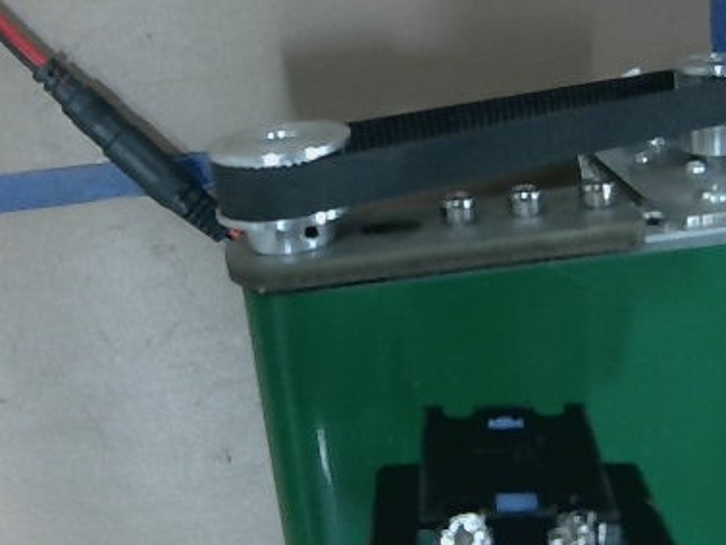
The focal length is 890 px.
[request] Out of pixel (345, 505) and pixel (237, 56), which is closer in?
[reply] Pixel (345, 505)
[request] dist pixel (334, 245) to pixel (501, 436)?
[reply] 4.8 cm
[request] Find the distance between pixel (389, 185) and the camera.
[reply] 16.9 cm
